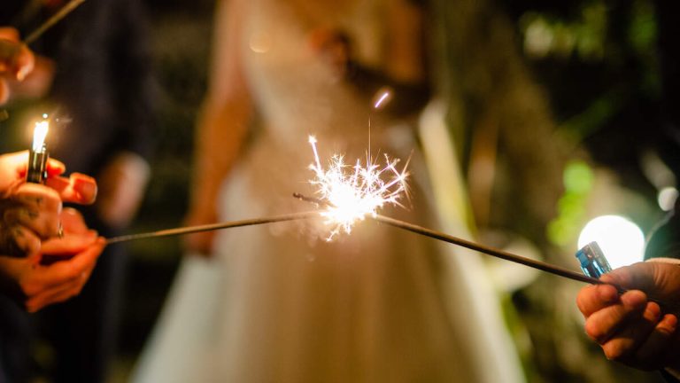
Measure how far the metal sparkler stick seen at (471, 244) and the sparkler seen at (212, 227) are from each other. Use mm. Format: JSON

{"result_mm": 271}

